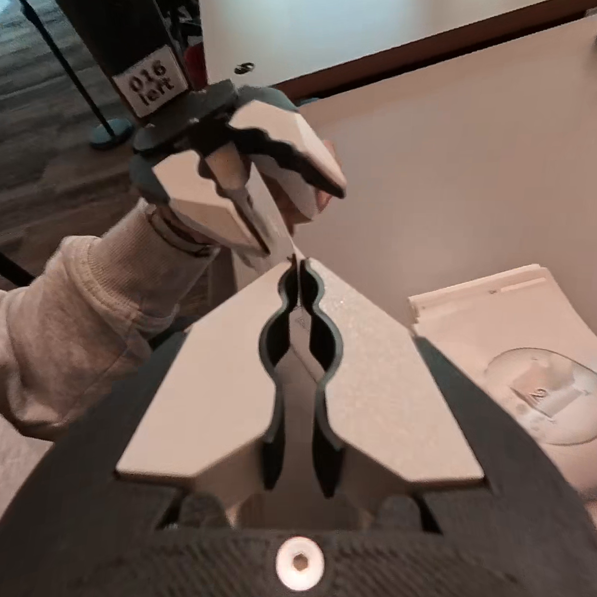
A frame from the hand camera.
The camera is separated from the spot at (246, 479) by 71 mm.
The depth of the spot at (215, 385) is 81 mm.
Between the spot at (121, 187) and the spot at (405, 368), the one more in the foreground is the spot at (405, 368).
